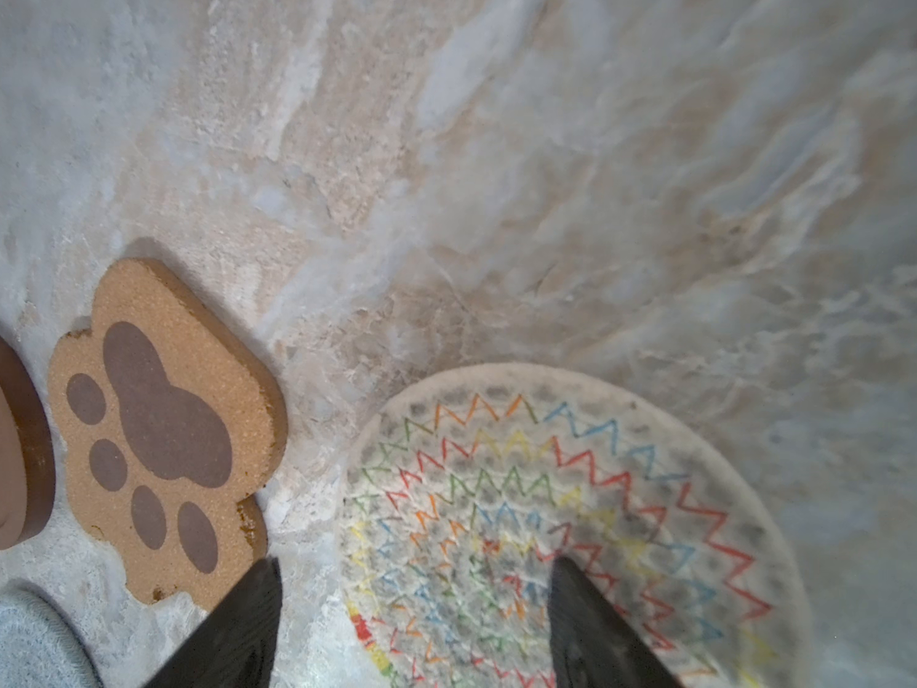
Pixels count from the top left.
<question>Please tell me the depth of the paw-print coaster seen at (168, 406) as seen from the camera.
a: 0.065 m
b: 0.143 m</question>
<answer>b</answer>
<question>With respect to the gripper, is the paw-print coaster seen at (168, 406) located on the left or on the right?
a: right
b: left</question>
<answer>b</answer>
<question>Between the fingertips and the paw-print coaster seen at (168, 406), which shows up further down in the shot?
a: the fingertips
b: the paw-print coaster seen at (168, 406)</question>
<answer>a</answer>
